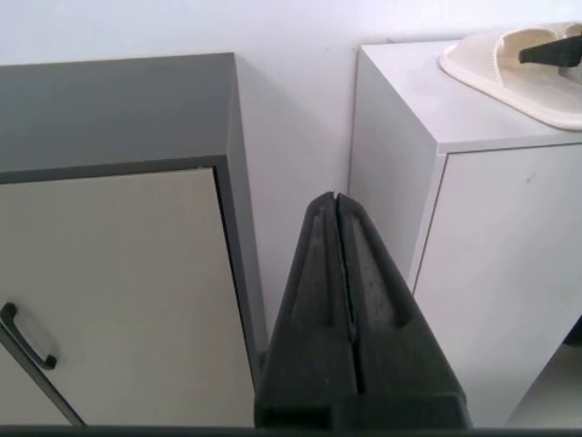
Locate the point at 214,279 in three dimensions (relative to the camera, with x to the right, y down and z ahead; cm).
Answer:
(-9.5, 7.6, 49.1)

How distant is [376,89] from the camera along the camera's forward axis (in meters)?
0.55

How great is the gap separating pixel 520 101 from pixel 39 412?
80.6 centimetres

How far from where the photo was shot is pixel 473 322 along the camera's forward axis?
1.990ft

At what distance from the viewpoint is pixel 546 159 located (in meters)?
0.43

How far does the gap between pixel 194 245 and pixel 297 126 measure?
31.0 centimetres

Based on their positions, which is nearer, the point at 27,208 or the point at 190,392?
the point at 27,208

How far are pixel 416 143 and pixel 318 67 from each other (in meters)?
0.25

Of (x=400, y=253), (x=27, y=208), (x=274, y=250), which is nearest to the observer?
(x=27, y=208)

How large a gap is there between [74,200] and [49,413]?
0.43 metres

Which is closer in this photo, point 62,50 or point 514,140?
point 514,140

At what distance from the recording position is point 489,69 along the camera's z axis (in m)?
0.48

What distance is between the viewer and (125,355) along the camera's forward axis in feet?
1.85

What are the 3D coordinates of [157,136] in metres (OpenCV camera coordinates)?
(-0.140, -0.085, 0.419)

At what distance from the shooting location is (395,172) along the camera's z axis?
0.52m

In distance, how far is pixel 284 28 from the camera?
0.57 meters

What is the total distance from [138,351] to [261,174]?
352mm

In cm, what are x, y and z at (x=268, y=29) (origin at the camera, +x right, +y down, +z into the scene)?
(-3.2, -27.2, 57.5)

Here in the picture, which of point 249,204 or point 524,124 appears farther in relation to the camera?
point 249,204

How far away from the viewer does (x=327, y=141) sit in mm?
693

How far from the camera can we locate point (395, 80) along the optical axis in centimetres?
49.4

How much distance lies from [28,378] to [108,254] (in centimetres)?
28.1

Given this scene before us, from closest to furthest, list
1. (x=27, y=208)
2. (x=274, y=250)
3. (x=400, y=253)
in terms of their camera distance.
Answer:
(x=27, y=208) → (x=400, y=253) → (x=274, y=250)
